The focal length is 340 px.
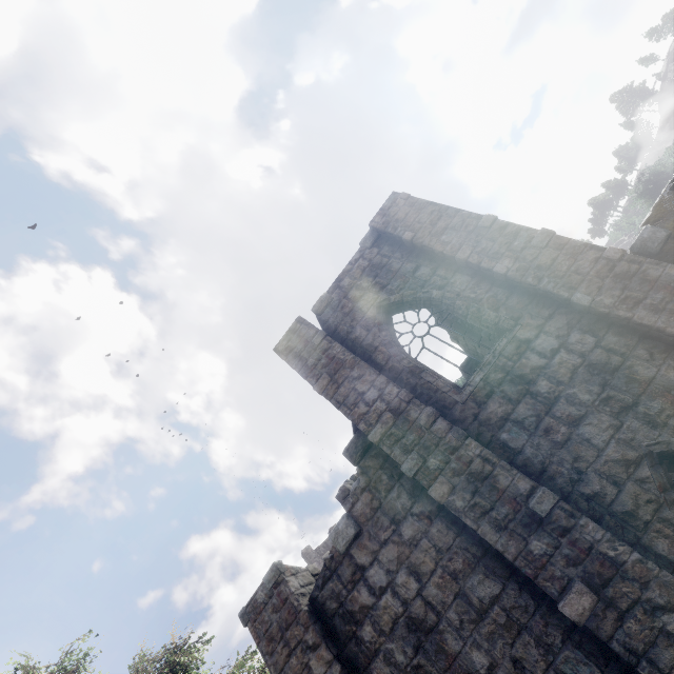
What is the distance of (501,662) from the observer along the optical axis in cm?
533

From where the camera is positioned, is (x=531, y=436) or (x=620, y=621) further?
(x=531, y=436)

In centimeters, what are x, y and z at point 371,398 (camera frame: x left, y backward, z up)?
(-79, -777, -142)

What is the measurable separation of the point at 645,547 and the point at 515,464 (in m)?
1.94

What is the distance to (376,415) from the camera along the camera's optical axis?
7.54 meters

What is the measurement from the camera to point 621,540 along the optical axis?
5.20 metres

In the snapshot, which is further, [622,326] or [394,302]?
[394,302]

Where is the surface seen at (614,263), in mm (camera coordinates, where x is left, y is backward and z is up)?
(-5388, -6543, 1421)

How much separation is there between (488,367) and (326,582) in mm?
5620

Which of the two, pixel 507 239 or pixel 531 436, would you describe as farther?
pixel 507 239

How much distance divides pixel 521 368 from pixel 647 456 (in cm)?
229

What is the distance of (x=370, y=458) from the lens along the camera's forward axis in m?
7.56

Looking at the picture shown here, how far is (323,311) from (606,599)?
8.04 meters

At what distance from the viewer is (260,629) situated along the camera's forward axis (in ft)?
23.0

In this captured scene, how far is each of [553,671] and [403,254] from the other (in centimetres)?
862

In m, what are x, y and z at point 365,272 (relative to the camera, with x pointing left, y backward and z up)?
(-0.84, -9.79, 1.88)

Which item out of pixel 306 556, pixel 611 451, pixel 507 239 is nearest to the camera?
pixel 611 451

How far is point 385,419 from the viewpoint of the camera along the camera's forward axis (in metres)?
7.36

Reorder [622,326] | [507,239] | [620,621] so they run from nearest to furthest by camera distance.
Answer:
1. [620,621]
2. [622,326]
3. [507,239]

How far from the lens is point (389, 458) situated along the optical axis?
24.1 feet

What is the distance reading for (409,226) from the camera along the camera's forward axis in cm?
929

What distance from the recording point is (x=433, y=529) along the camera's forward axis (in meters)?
6.44

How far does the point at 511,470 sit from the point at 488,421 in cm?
102
